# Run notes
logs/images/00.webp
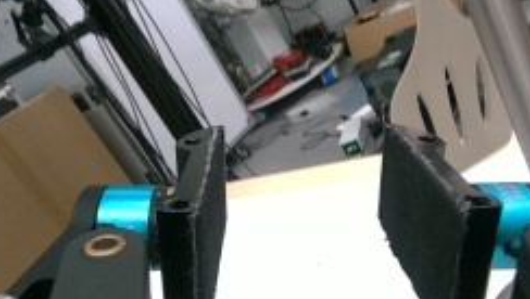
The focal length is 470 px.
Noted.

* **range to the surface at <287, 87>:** 283 cm
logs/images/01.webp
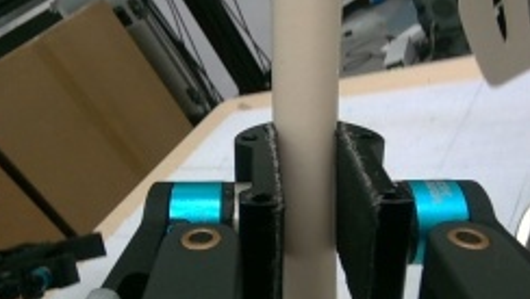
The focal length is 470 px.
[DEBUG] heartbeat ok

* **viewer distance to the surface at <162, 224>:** 8 cm
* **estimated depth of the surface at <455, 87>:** 46 cm
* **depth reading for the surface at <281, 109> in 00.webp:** 297 cm
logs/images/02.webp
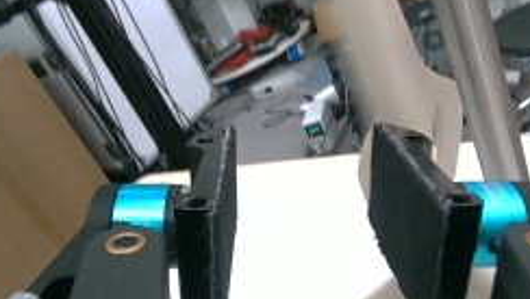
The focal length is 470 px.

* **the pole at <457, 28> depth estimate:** 18 cm
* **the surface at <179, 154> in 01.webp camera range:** 73 cm
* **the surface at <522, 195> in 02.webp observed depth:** 8 cm
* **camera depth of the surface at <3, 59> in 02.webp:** 190 cm
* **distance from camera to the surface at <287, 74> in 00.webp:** 293 cm
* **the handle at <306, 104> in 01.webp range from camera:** 9 cm
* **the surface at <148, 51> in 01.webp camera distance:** 222 cm
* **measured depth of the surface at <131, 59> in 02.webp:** 148 cm
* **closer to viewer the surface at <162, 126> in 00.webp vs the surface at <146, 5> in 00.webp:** the surface at <162, 126> in 00.webp
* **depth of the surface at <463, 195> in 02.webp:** 7 cm
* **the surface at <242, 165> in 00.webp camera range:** 248 cm
